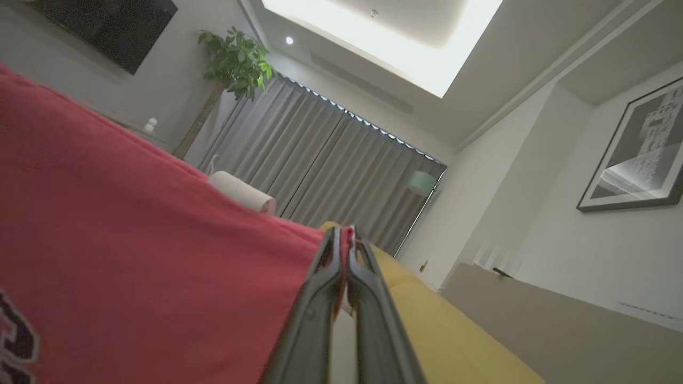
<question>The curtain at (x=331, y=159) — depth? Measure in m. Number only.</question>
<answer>3.46</answer>
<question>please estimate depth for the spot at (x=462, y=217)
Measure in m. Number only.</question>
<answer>1.76</answer>
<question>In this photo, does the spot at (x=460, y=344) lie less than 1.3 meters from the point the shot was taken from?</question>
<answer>Yes</answer>
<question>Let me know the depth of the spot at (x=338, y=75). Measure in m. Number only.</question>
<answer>3.42</answer>
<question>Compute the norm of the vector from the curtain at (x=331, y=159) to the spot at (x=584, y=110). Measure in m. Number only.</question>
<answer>2.52</answer>
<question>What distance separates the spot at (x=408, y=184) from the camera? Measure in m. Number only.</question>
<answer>2.98</answer>
